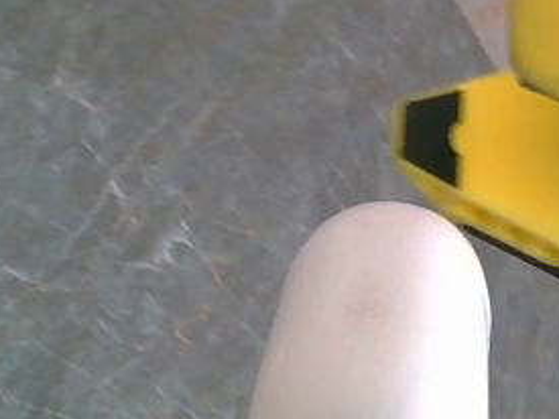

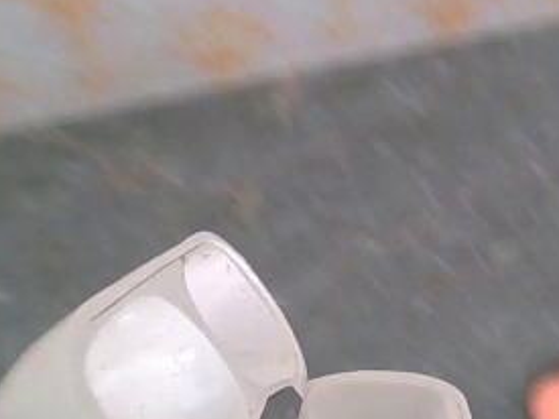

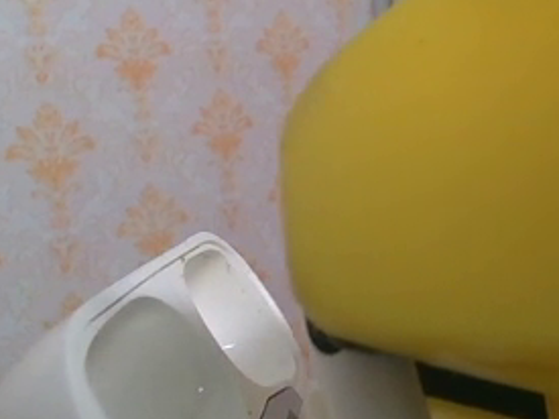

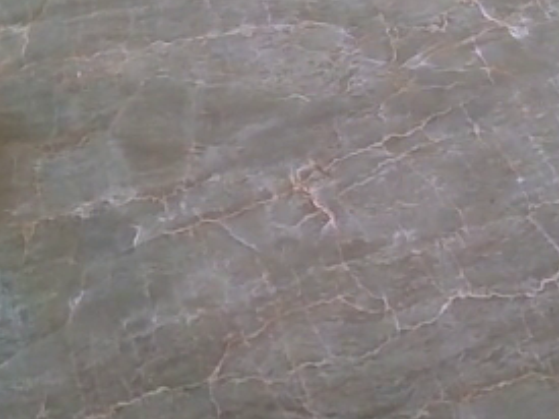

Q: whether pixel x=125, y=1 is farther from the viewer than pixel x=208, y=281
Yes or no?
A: yes
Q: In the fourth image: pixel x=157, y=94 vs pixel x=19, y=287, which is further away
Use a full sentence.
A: Of the two, pixel x=157, y=94 and pixel x=19, y=287, the farther is pixel x=157, y=94.
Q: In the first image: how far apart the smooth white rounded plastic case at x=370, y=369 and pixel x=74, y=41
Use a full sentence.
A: The estimated distance from pixel x=74, y=41 to the smooth white rounded plastic case at x=370, y=369 is 28.5 cm.
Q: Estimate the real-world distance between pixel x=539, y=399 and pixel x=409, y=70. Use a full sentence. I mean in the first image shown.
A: The actual distance between pixel x=539, y=399 and pixel x=409, y=70 is close to 21.4 cm.
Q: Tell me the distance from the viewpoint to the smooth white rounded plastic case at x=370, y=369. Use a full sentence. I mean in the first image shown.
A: The smooth white rounded plastic case at x=370, y=369 has a depth from the camera of 6.2 cm.
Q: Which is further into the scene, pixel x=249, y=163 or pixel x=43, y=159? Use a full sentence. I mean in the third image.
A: Between pixel x=249, y=163 and pixel x=43, y=159, the one lying at greater depth is pixel x=249, y=163.
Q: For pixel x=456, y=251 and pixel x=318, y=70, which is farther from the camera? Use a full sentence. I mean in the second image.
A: As for pixel x=456, y=251 and pixel x=318, y=70, the farther away is pixel x=318, y=70.
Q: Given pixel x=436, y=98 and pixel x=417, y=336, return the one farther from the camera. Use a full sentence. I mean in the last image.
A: Ranking pixel x=436, y=98 and pixel x=417, y=336 by depth, the farther comes out as pixel x=436, y=98.
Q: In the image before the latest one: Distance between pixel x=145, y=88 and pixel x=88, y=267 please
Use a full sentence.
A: The real-world distance between pixel x=145, y=88 and pixel x=88, y=267 is approximately 12.8 cm.
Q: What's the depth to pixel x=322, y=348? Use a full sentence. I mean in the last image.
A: The estimated depth of pixel x=322, y=348 from the camera is 18.0 cm.
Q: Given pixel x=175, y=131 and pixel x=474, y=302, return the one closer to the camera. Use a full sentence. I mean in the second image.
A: From the camera's viewpoint, the closer of pixel x=175, y=131 and pixel x=474, y=302 is pixel x=474, y=302.
